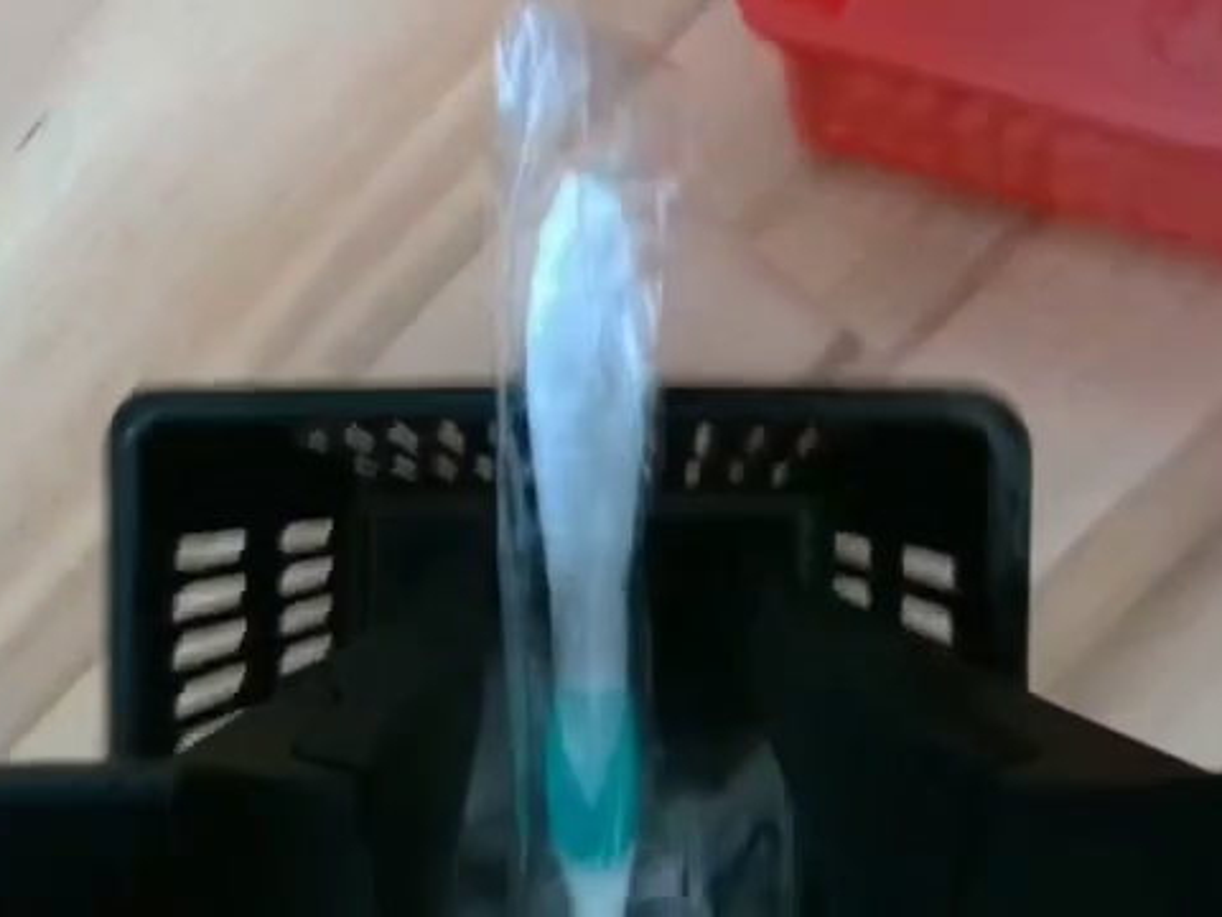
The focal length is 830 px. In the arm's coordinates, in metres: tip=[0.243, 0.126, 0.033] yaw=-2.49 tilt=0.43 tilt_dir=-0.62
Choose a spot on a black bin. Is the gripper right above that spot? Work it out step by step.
Black bin: at (413, 559)
Spot straight below the gripper: (623, 610)
Error right in the picture: about -0.041 m
Error up in the picture: about 0.006 m
Picture right, in the arm's axes = (cos(yaw), sin(yaw)) = (cos(-2.49), sin(-2.49)) = (-0.795, -0.606)
Picture up, in the arm's axes = (-sin(yaw), cos(yaw)) = (0.606, -0.795)
Move = error right * picture right + error up * picture up = -0.041 * (-0.795, -0.606) + 0.006 * (0.606, -0.795) = (0.036, 0.020) m
Goal = tip + move = (0.243, 0.126) + (0.036, 0.020) = (0.279, 0.146) m
Length of the move = sqrt(0.036^2 + 0.020^2) = 0.041 m
Lined up (within 0.02 m)? 0.041 >= 0.02, so no
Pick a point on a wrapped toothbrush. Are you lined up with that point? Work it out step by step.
Wrapped toothbrush: at (579, 383)
Spot straight below the gripper: (623, 610)
Error right in the picture: about -0.003 m
Error up in the picture: about 0.027 m
Picture right, in the arm's axes = (cos(yaw), sin(yaw)) = (cos(-2.49), sin(-2.49)) = (-0.795, -0.606)
Picture up, in the arm's axes = (-sin(yaw), cos(yaw)) = (0.606, -0.795)
Move = error right * picture right + error up * picture up = -0.003 * (-0.795, -0.606) + 0.027 * (0.606, -0.795) = (0.019, -0.020) m
Goal = tip + move = (0.243, 0.126) + (0.019, -0.020) = (0.262, 0.106) m
Length of the move = sqrt(0.019^2 + (-0.020)^2) = 0.028 m
Lined up (within 0.02 m)? 0.028 >= 0.02, so no
